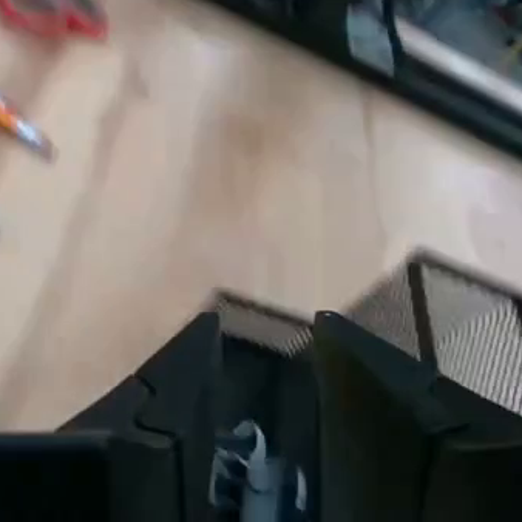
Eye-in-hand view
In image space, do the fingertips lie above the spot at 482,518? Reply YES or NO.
YES.

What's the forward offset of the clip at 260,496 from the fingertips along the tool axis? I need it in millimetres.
About 43 mm, forward only.

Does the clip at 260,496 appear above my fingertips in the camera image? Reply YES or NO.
NO.

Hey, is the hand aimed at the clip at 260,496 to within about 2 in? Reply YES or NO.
NO

